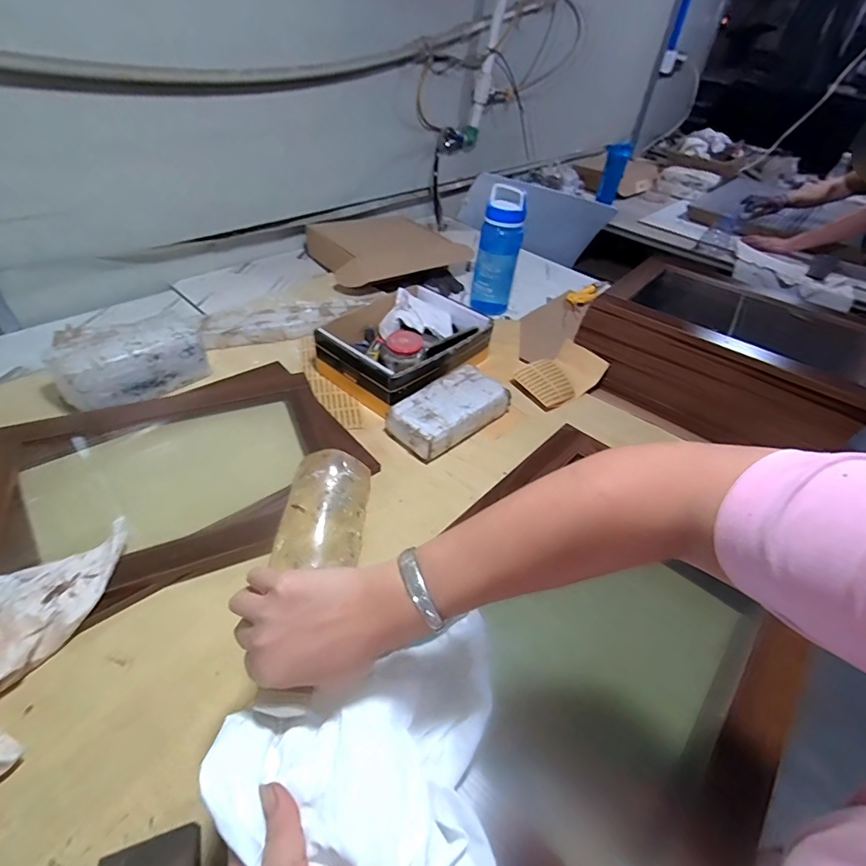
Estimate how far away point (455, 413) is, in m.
0.750
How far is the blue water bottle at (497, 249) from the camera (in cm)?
108.2
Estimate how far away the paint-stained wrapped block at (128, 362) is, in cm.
77.3
